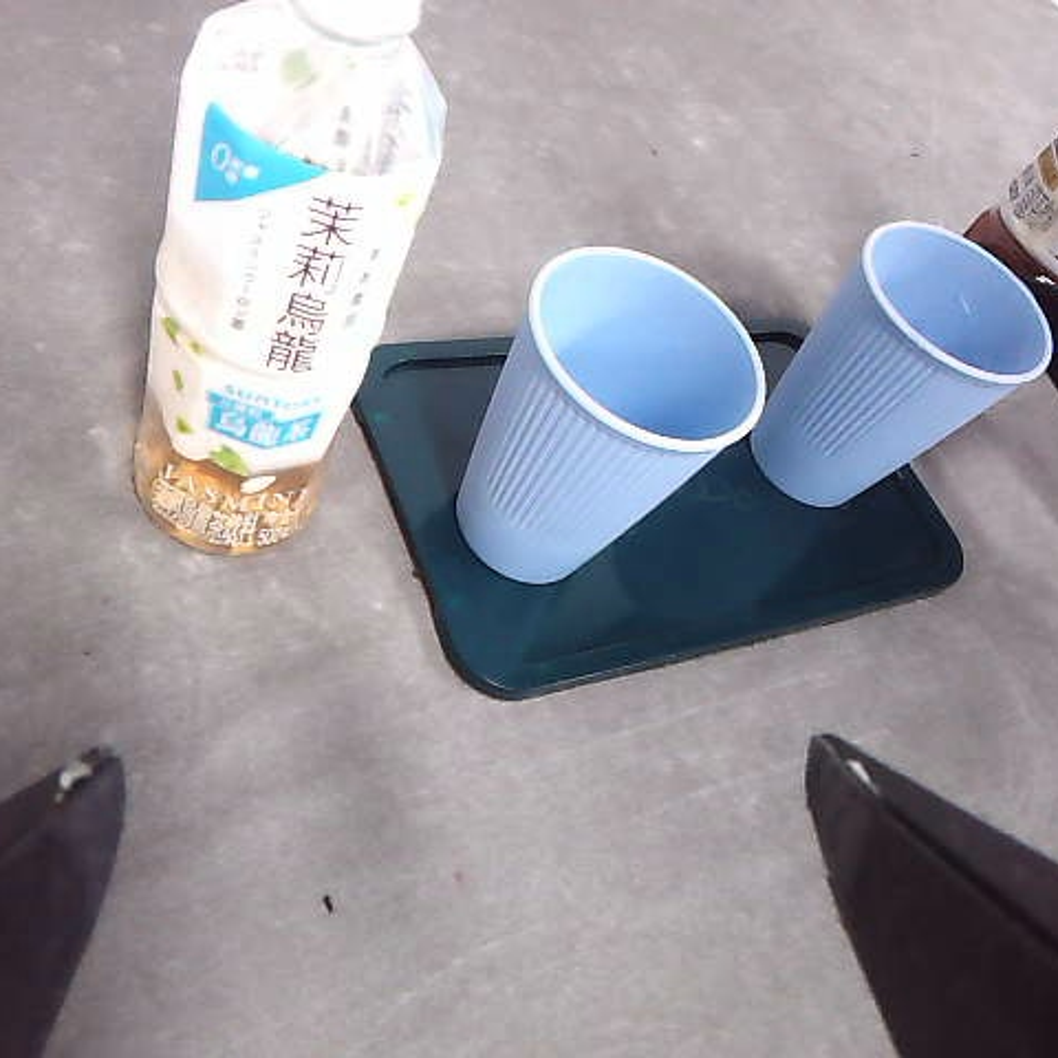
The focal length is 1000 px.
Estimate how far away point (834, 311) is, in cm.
41.9
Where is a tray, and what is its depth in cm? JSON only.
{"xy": [732, 563], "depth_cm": 43.8}
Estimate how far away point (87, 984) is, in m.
0.28
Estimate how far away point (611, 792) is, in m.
0.36
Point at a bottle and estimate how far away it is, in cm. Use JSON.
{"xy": [311, 111], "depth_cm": 22.4}
